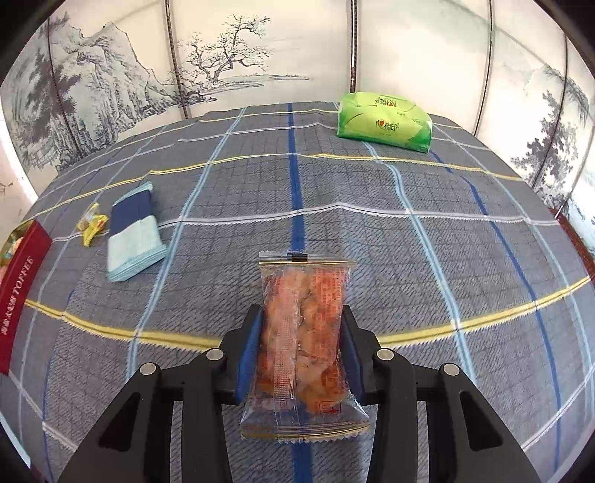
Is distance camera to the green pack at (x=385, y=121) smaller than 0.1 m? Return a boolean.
False

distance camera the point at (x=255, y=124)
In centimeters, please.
35.1 cm.

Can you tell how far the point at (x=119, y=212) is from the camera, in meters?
0.184 m.

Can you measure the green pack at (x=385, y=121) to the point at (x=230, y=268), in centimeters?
26.6 cm.

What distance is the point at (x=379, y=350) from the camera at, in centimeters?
7.6 cm.

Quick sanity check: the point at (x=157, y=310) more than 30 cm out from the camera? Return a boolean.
False

